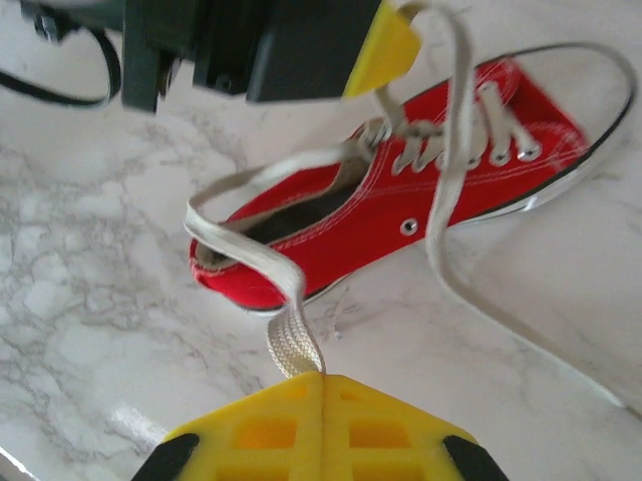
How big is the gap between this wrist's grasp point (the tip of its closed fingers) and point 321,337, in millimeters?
133

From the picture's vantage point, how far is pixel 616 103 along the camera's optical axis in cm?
19.6

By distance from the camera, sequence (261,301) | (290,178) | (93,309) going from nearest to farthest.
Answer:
(261,301) < (290,178) < (93,309)

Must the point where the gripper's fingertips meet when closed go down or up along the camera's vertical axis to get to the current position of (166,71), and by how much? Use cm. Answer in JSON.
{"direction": "up", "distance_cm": 8.7}

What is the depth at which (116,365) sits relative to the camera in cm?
23.4

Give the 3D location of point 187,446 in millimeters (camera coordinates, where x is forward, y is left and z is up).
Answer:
(62, 21, -32)

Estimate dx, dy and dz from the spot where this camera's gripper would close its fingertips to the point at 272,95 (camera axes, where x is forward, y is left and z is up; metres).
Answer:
(0.051, 0.018, 0.090)

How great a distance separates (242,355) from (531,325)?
0.530ft

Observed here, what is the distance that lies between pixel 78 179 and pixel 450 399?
0.278 meters

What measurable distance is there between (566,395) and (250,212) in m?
0.186

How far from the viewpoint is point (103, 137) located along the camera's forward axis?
28.2 centimetres

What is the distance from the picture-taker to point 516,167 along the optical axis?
0.656 feet

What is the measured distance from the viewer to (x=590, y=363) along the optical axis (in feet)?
0.671

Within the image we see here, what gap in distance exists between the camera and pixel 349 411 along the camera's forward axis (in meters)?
0.073

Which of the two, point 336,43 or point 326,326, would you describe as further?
point 326,326

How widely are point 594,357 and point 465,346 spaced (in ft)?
0.214

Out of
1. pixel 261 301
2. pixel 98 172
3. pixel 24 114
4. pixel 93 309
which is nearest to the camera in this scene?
pixel 261 301

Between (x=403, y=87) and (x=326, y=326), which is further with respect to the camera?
(x=403, y=87)

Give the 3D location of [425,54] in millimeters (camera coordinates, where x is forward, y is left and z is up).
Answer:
(269, -72, 130)

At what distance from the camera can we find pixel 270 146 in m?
0.263

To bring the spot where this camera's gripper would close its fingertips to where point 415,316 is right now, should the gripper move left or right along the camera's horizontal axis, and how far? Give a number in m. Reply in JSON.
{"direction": "right", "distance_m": 0.053}

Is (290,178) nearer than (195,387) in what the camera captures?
Yes

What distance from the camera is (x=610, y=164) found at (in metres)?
0.232

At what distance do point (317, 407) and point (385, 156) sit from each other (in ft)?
0.414

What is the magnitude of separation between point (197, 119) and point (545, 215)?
0.234 m

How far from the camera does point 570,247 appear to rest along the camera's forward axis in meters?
0.222

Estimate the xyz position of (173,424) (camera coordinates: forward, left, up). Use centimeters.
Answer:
(22.1, 8.3, -10.2)
